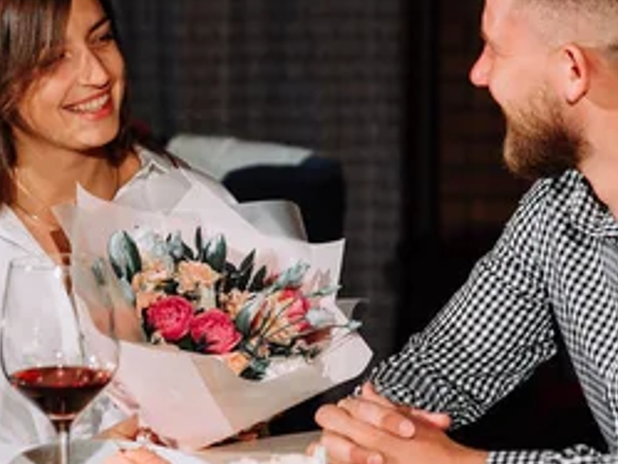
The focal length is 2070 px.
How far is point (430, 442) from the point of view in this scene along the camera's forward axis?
211cm

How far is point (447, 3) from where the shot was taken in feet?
20.7

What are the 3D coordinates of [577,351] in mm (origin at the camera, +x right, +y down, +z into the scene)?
(321, 143, 2471)

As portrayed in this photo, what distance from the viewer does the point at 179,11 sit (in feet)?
21.1

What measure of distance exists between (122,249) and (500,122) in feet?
13.9

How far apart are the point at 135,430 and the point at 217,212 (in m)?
0.30

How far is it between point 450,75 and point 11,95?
11.9ft

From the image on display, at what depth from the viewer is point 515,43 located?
233 cm

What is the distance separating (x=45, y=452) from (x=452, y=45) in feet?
14.1

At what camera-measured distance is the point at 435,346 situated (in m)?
2.61

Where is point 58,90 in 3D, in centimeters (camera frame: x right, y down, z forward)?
(-34, -19, 283)

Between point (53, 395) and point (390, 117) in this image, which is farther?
point (390, 117)

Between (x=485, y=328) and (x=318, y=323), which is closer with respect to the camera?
(x=318, y=323)

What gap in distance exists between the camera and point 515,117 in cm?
237

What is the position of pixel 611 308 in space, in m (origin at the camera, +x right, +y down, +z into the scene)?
(0.35, 0.09, 2.39)

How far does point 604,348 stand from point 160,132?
4147mm

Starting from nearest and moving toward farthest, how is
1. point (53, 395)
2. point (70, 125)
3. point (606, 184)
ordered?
point (53, 395), point (606, 184), point (70, 125)

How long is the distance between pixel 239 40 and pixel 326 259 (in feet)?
14.1

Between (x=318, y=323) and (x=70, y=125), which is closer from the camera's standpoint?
(x=318, y=323)

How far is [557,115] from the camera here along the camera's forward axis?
2339 mm

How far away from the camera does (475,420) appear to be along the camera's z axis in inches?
106

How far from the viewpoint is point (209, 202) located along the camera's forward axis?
8.03 feet

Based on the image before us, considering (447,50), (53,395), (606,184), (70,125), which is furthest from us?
(447,50)
